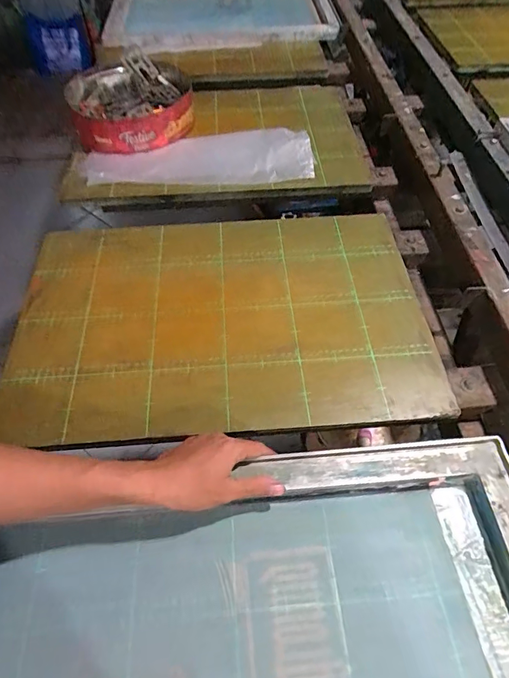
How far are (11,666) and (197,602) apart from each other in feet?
0.581

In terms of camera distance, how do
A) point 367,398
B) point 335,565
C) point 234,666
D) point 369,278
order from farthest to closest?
1. point 369,278
2. point 367,398
3. point 335,565
4. point 234,666

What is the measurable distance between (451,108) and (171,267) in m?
0.784

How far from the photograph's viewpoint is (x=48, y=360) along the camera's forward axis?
0.596 m

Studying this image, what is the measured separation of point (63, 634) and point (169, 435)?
217mm

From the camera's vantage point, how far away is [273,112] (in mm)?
1044

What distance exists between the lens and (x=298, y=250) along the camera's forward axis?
2.397 feet

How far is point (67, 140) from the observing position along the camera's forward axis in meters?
2.452

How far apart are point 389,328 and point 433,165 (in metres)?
0.350

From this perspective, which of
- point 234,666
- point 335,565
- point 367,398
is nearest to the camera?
point 234,666

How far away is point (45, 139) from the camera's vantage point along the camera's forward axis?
2.477 meters

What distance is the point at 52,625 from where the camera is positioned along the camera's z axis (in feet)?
1.369

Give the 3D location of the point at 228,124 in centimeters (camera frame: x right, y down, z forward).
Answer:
(-6.4, -53.0, 107.2)

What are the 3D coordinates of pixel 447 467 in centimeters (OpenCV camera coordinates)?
(21.4, 14.3, 48.1)

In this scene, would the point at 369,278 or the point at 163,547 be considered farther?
the point at 369,278

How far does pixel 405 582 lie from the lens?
1.440 feet

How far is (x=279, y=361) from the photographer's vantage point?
0.601 metres

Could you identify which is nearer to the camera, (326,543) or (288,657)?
(288,657)

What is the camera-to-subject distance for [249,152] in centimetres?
87.7

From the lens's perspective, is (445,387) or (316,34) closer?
(445,387)

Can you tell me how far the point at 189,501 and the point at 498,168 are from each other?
0.802 meters

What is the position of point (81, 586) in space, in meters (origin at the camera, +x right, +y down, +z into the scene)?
(-0.173, 0.248, 0.434)

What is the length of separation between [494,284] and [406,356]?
17.1 centimetres
